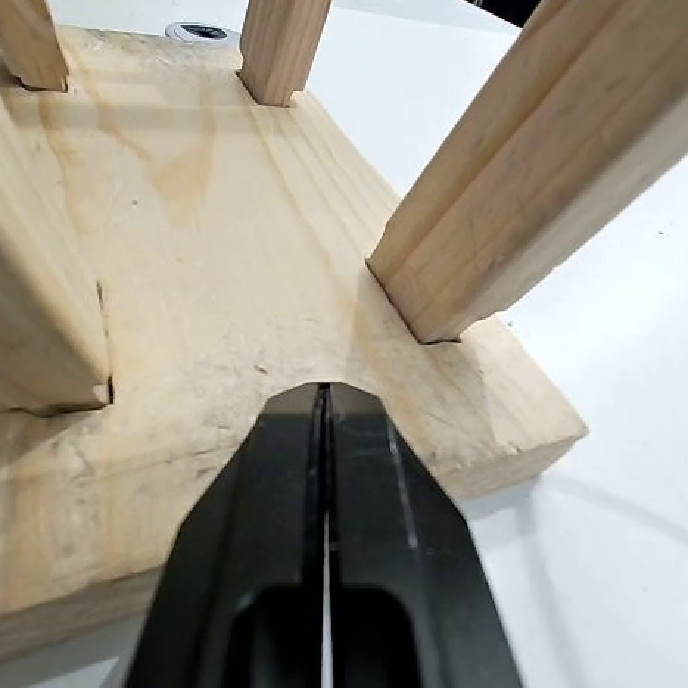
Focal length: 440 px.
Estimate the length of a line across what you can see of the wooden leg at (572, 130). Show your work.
Actual size: about 4.1 cm
Edge pixels: (507, 57), (632, 198)
Apparent size = sqrt((632 - 507)^2 + (198 - 57)^2) = 188 px
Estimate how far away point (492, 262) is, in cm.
10.9
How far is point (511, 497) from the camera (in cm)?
13.5
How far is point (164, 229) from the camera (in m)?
0.135
